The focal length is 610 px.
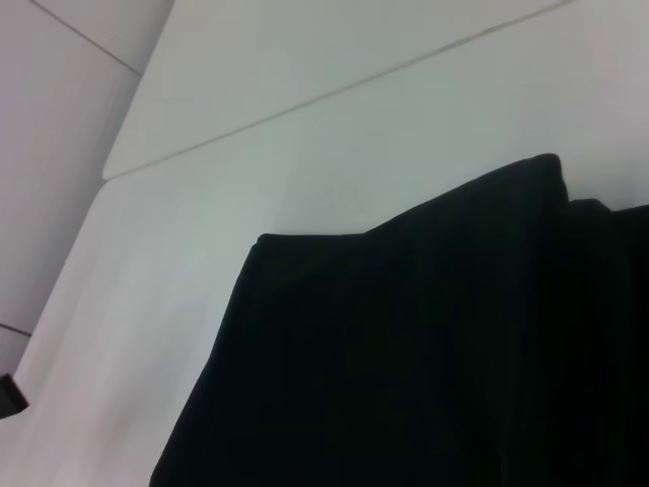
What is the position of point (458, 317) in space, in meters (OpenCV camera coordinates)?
(0.060, 0.034, 0.287)

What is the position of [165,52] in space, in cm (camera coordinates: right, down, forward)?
(-22.3, -26.1, 83.8)

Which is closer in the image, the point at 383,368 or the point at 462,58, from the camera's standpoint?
the point at 383,368

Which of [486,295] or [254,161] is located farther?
[254,161]

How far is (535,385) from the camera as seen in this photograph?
24.4cm

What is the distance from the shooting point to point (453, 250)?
303mm

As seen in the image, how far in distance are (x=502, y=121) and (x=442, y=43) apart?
0.320 feet

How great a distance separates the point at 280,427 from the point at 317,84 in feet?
0.933

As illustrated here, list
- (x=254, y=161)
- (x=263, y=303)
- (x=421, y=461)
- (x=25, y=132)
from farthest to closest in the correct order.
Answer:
(x=25, y=132) → (x=254, y=161) → (x=263, y=303) → (x=421, y=461)

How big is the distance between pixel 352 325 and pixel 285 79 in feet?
0.957

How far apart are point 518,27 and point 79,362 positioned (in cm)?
48.6

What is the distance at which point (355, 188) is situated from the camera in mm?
404

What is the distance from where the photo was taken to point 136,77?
0.899m

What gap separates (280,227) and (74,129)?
1.702 ft

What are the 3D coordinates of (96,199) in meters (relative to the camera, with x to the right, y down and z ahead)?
(-0.294, -0.057, 0.779)

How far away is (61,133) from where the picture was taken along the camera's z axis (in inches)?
32.48

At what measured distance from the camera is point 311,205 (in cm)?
43.1

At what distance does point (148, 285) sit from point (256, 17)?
1.015ft

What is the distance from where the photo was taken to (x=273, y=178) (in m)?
0.487

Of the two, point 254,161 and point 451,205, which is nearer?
point 451,205

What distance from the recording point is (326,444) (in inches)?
12.13

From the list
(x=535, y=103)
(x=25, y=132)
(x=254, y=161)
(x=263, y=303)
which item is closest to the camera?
(x=535, y=103)

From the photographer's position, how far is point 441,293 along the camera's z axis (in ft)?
0.978
